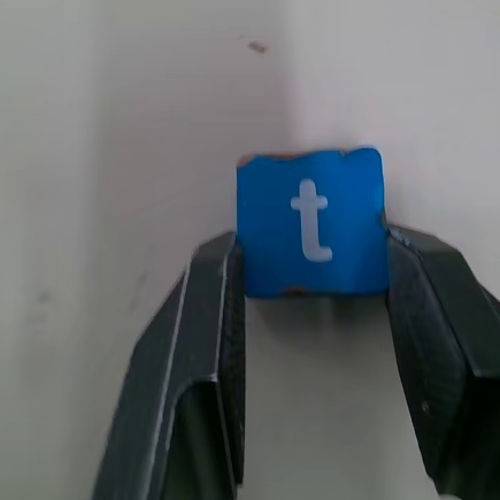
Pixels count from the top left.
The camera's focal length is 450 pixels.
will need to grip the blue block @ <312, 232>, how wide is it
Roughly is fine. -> 31 millimeters
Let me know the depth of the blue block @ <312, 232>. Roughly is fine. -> 98 millimeters
